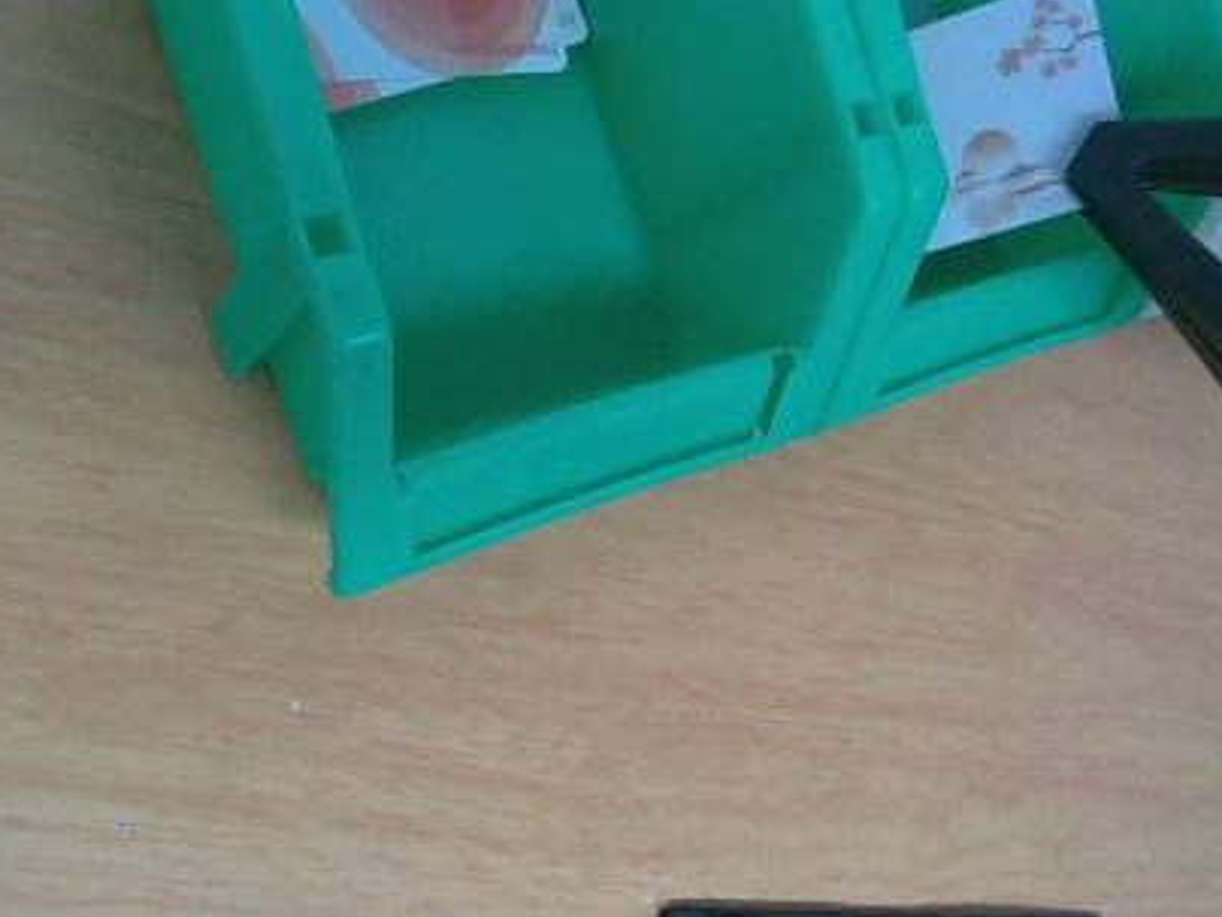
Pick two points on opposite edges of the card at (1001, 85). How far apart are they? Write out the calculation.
True size ≈ 4.9 cm
Edge pixels: (982, 7), (1036, 221)
Size in the image = √((1036 − 982)² + (221 − 7)²) = 221 px
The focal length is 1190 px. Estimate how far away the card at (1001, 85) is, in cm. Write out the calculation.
Distance = focal length × true size ÷ size in the image = 1190 × 4.9 ÷ 221 = 26.4 cm
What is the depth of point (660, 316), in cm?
29.4
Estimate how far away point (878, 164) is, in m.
0.227
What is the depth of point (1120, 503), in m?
0.368
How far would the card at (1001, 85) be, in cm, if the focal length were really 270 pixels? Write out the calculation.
Distance = focal length × true size ÷ size in the image = 270 × 4.9 ÷ 221 = 6.0 cm
